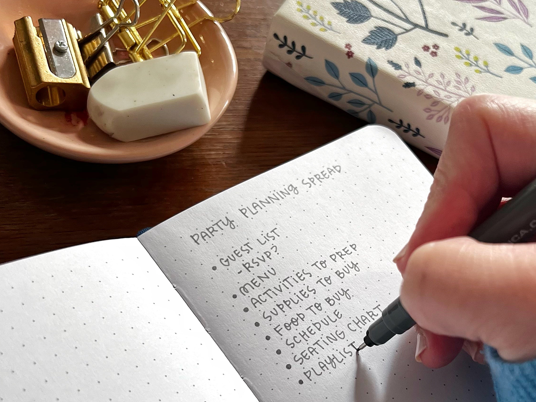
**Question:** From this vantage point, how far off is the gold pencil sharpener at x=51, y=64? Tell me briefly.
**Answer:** Close to 25 cm.

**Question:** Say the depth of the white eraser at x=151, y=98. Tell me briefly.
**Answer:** I'd say 25 cm.

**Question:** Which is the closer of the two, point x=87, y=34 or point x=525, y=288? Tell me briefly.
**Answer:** point x=525, y=288

